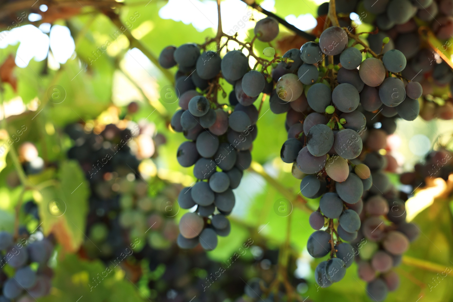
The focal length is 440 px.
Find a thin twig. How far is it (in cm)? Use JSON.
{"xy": [17, 213], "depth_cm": 38.5}
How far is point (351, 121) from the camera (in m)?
0.257
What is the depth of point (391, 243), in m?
0.340
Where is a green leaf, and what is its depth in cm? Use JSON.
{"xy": [65, 206], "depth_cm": 43.0}
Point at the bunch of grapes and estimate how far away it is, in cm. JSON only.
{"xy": [338, 135], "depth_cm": 25.0}
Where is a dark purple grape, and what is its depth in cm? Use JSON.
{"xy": [320, 140], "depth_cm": 24.6}
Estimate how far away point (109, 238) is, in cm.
49.0
